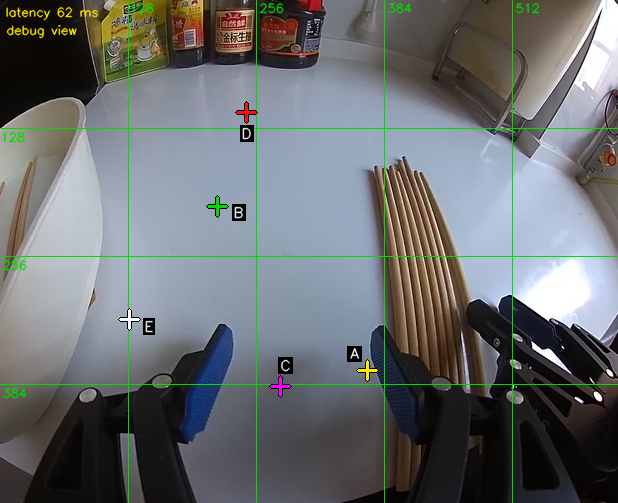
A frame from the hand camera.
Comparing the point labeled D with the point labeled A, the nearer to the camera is the point labeled A.
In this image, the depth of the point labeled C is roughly 12 cm.
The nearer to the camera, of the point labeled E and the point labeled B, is the point labeled E.
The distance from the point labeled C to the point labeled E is 10 cm.
